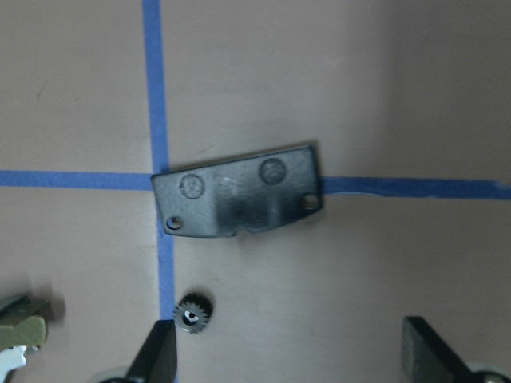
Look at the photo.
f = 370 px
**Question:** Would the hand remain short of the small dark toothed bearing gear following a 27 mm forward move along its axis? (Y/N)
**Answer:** Y

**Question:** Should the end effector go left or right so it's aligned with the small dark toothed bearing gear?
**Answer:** left

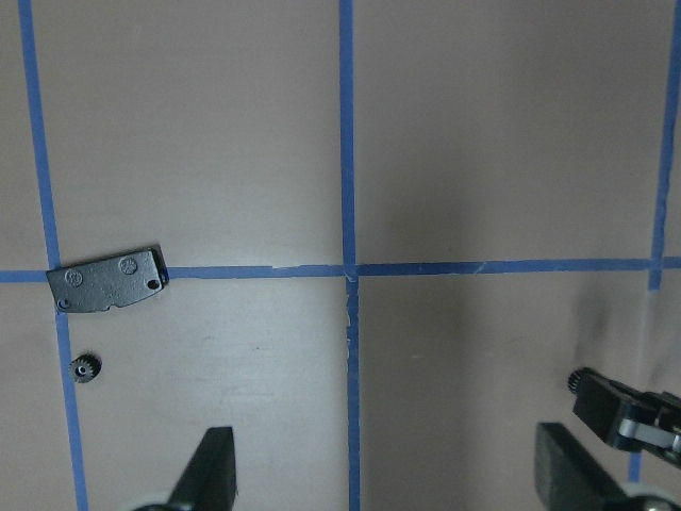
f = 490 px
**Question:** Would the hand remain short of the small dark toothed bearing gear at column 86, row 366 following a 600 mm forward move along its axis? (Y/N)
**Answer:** N

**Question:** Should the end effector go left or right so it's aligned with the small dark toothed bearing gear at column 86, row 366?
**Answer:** left

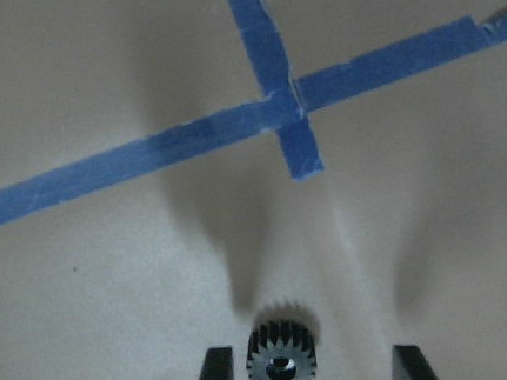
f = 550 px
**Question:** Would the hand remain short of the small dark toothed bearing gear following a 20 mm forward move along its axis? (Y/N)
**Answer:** N

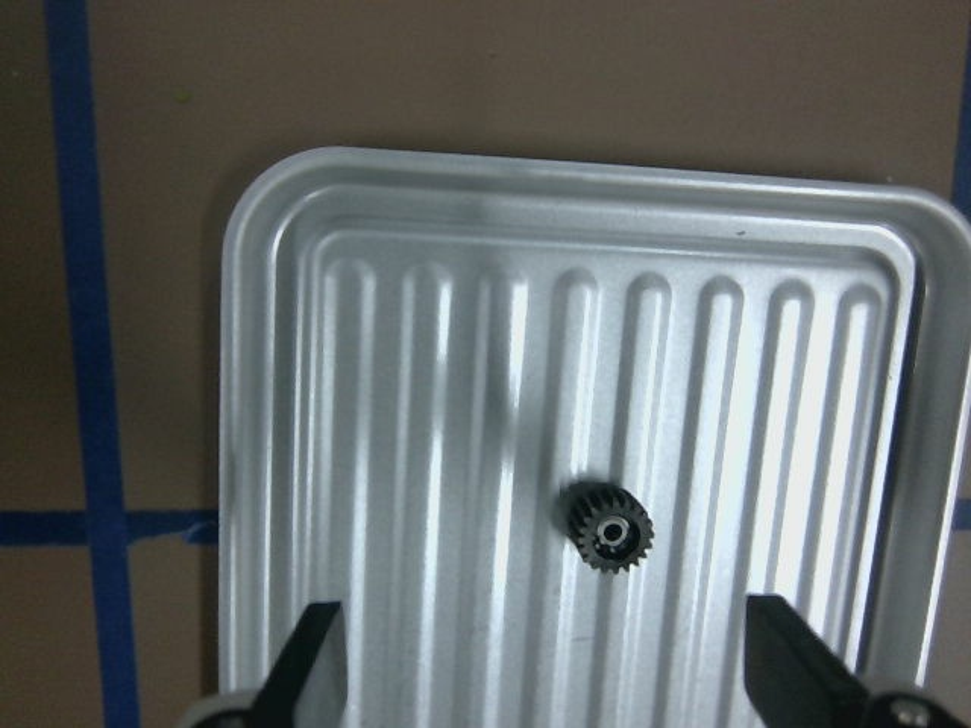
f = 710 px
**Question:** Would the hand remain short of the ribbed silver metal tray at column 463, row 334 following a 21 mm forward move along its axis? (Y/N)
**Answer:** Y

